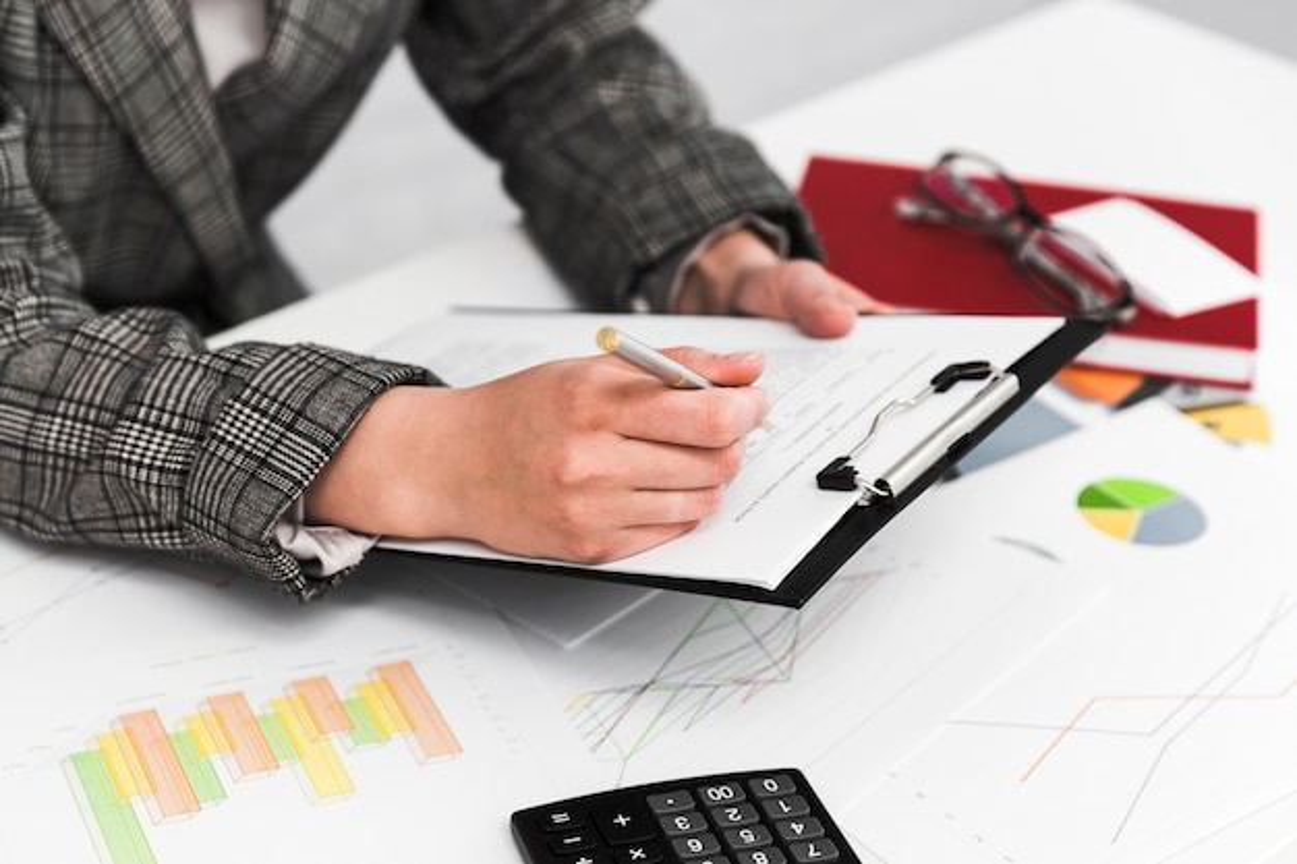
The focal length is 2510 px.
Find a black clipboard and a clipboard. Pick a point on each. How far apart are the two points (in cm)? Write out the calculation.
Black clipboard: pixel (852, 519), depth: about 83.4 cm
Clipboard: pixel (850, 506), depth: about 83.3 cm
Gap across the image: about 0.4 cm
Depth gap = 83.4 - 83.3 = 0.1 cm
Straight-line distance = sqrt(gap across the image^2 + depth gap^2) = sqrt(0.4^2 + 0.1^2) = 0.4 cm
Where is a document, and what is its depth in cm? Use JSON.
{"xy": [780, 450], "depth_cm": 87.1}
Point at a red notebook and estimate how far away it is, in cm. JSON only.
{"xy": [999, 284], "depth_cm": 107.0}
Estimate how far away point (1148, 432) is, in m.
0.981
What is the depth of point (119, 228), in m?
1.052
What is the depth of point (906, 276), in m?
1.083
